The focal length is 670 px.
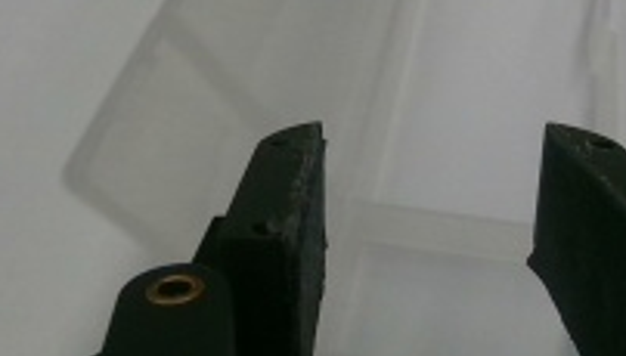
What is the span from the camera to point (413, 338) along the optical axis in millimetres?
179

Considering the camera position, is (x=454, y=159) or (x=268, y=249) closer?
(x=268, y=249)

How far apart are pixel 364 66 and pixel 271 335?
151 millimetres

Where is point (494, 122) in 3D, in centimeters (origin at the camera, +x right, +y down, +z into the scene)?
(5.9, -1.8, 21.3)

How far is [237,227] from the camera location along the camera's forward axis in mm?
79

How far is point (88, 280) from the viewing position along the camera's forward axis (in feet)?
0.679

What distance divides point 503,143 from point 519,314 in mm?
56

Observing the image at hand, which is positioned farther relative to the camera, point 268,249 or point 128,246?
point 128,246

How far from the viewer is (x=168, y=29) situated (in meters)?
0.141

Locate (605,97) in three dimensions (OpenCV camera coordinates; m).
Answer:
(0.095, -0.026, 0.209)

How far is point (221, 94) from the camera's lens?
15.2 cm

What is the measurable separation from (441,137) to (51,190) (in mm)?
129

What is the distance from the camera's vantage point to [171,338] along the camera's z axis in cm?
6.6

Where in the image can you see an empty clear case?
[494, 72]

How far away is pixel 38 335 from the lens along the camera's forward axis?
19.9 centimetres

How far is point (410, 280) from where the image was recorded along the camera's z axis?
0.188m

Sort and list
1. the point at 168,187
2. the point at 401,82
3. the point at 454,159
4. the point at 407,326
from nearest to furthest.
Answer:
the point at 168,187 < the point at 407,326 < the point at 454,159 < the point at 401,82

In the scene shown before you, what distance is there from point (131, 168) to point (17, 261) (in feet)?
0.347
